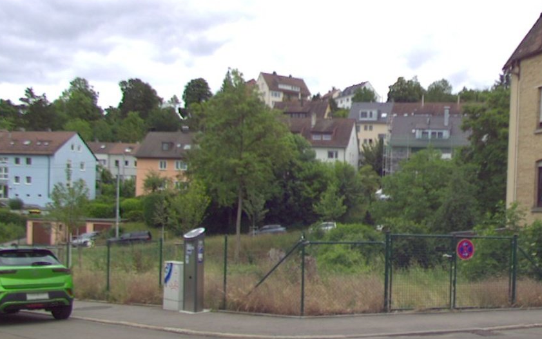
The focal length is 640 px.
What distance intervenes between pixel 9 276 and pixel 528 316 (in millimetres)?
10326

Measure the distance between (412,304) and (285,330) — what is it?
3.47 m

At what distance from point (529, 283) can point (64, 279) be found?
406 inches

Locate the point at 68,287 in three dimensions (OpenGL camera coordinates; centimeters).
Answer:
(-407, -238, -1373)

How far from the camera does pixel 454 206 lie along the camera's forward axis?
154ft

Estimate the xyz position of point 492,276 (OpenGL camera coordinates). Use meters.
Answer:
(6.13, -2.85, -16.95)

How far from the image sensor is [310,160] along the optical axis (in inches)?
3008

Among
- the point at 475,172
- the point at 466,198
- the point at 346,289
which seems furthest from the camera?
the point at 475,172

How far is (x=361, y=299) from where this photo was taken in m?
13.0

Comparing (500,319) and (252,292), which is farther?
(252,292)

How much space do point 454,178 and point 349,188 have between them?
25098mm

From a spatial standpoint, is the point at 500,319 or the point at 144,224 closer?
the point at 500,319

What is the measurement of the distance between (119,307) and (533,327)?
1024 centimetres

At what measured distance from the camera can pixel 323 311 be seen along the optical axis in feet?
39.9

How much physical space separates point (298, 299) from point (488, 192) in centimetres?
4558

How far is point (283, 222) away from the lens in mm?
73884

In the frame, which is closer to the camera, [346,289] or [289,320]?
[289,320]

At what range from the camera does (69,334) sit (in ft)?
39.4

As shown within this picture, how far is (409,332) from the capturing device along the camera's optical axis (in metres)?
10.7

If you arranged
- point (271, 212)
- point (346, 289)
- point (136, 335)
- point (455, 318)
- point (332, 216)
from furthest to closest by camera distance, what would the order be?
point (271, 212)
point (332, 216)
point (346, 289)
point (455, 318)
point (136, 335)

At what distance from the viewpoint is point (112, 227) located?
253 feet

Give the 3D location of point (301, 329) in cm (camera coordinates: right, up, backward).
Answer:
(53, -269, -1098)

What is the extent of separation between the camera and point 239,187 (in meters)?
56.5
